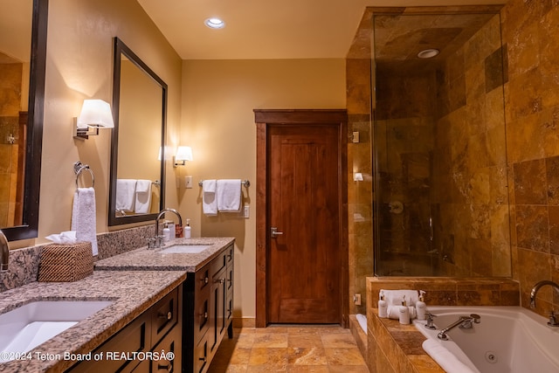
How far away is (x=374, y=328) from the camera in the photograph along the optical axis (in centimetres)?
193

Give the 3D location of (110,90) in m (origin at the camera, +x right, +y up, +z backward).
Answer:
(-1.06, 0.60, -1.88)

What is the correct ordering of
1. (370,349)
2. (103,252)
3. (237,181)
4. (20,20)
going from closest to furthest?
(20,20)
(103,252)
(370,349)
(237,181)

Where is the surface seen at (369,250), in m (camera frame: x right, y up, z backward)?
(0.88, -0.62, -2.92)

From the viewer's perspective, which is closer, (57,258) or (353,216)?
(57,258)

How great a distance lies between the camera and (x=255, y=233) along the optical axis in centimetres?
299

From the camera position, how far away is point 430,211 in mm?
2852

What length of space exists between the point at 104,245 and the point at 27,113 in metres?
0.82

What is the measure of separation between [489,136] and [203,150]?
8.16 feet

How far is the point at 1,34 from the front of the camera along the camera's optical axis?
112cm

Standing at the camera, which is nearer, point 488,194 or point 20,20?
point 20,20

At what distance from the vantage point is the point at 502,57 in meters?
2.15

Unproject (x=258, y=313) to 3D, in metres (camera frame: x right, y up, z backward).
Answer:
(-0.21, -1.24, -2.91)

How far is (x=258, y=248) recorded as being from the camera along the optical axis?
2.95 m

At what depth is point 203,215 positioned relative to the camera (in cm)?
301

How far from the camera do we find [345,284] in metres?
2.89

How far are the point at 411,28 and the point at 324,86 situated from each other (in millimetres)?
912

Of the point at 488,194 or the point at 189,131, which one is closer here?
the point at 488,194

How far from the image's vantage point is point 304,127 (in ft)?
10.1

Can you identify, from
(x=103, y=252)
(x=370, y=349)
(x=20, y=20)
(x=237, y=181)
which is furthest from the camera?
(x=237, y=181)

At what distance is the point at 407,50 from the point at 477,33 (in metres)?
0.52

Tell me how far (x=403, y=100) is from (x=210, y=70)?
1989mm

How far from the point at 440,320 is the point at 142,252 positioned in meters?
1.90
